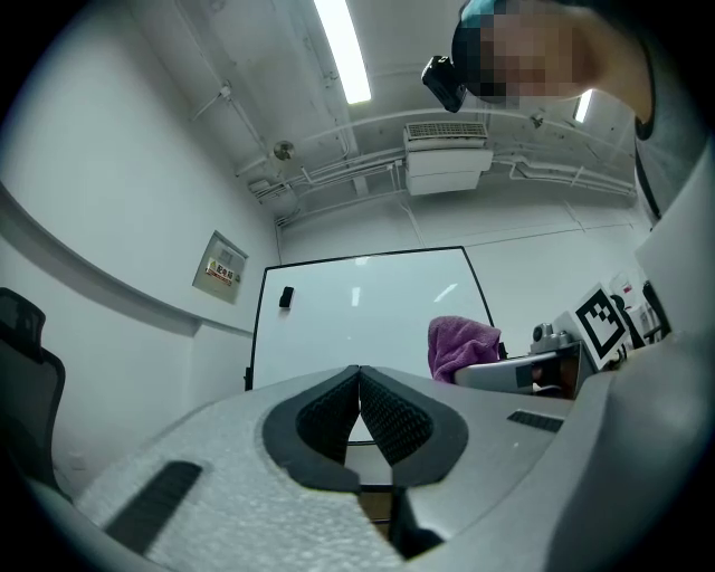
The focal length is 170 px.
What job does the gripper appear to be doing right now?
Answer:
Unclear; its jaws look closed and empty.
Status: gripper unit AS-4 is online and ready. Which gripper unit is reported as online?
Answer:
The gripper unit reported as online is AS-4.
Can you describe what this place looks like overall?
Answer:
It is a white-walled room with exposed pipes on the ceiling, bright strip lights and a large whiteboard at the back. A dark gripper is in the foreground, with a purple cloth and a black-and-white square marker off to the right. A person wearing something on their head leans in at the upper right, and part of a chair shows on the left.
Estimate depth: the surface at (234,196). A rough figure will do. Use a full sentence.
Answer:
Along the camera's viewing axis, the surface at (234,196) is 5ft out.
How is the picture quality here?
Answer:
Well lit, with strong fisheye distortion and dark corners.
